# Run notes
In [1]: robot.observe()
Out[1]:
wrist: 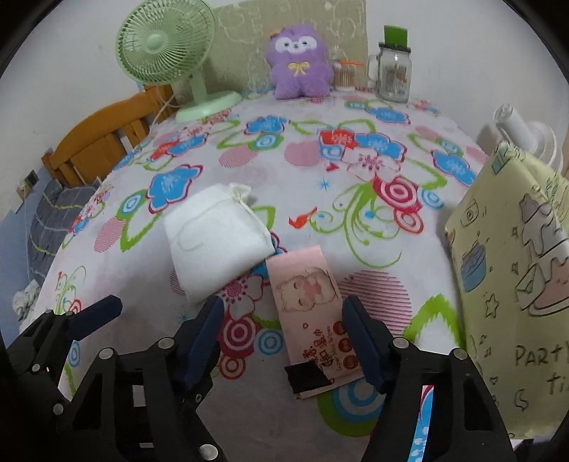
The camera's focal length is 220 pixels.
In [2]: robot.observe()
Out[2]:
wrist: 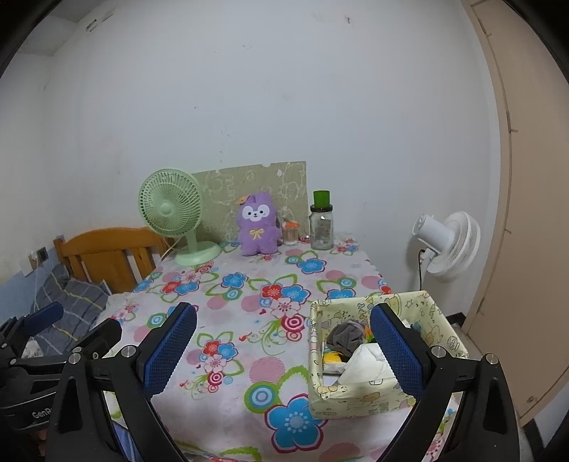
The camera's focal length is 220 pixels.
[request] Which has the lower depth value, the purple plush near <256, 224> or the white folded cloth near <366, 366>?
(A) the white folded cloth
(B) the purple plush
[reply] (A) the white folded cloth
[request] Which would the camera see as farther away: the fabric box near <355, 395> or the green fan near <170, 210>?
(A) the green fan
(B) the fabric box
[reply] (A) the green fan
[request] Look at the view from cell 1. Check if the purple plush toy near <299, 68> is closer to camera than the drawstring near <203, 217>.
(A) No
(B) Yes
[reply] (A) No
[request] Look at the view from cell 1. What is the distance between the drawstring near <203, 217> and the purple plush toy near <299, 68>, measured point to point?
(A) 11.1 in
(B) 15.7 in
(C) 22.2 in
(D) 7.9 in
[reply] (B) 15.7 in
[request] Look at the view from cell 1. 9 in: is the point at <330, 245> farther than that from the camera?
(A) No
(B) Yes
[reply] (A) No
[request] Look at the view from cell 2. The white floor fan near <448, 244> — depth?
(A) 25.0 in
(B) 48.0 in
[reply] (A) 25.0 in
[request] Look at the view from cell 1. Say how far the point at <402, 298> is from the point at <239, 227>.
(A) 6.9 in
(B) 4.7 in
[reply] (B) 4.7 in
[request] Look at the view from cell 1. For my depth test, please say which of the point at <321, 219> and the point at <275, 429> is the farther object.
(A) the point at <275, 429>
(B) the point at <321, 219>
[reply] (B) the point at <321, 219>
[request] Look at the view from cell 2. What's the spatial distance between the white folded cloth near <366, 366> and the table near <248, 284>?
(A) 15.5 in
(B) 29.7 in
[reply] (A) 15.5 in
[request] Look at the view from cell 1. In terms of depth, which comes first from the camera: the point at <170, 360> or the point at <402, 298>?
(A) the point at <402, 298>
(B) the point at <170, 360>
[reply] (B) the point at <170, 360>
